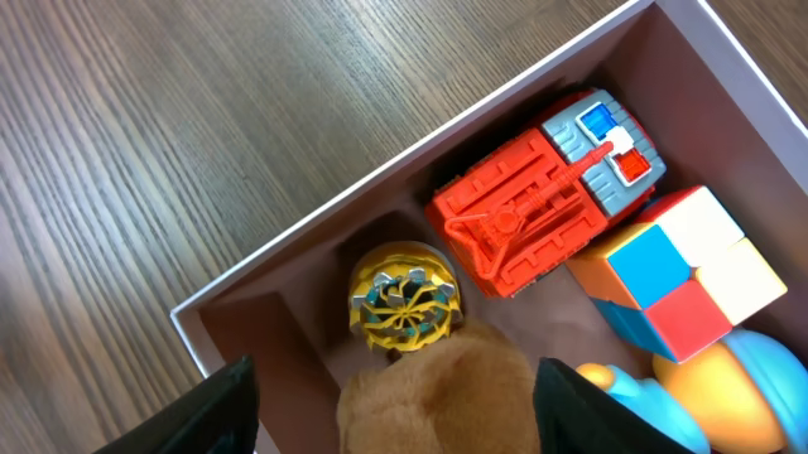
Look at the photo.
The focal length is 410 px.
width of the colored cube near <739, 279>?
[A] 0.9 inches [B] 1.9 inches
A
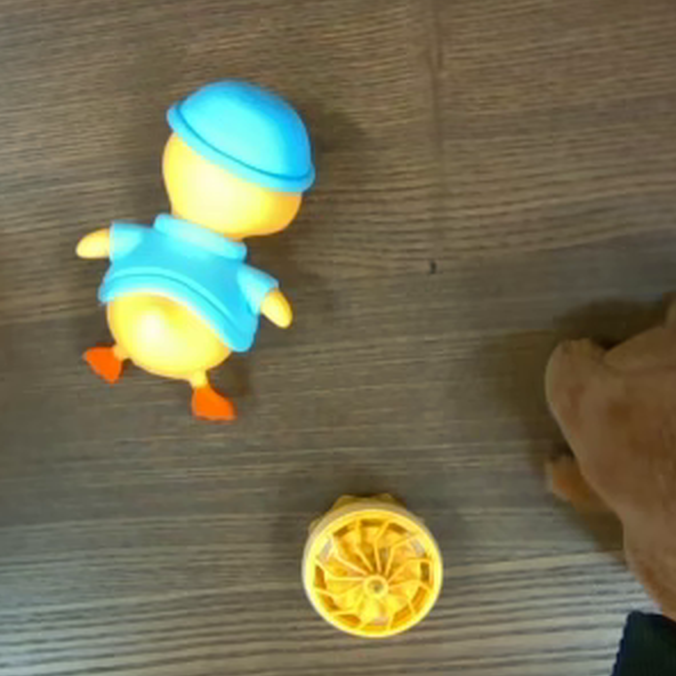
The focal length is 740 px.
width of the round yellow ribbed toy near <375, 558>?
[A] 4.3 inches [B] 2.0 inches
B
